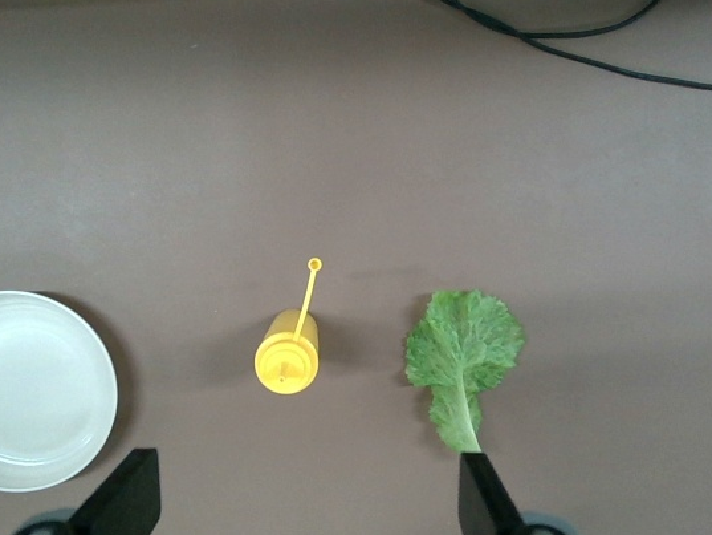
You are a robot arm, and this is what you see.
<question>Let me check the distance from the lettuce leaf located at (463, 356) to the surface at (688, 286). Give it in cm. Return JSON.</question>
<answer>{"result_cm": 25.7}</answer>
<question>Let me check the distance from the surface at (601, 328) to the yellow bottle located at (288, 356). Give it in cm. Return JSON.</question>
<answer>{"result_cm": 35.1}</answer>
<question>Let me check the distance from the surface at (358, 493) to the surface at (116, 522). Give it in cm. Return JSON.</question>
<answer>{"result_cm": 45.7}</answer>
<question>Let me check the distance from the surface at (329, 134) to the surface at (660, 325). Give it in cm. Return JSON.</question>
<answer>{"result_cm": 40.2}</answer>
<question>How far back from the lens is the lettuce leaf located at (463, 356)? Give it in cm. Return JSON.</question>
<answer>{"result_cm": 51.1}</answer>
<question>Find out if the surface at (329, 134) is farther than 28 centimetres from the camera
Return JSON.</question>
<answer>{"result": true}</answer>
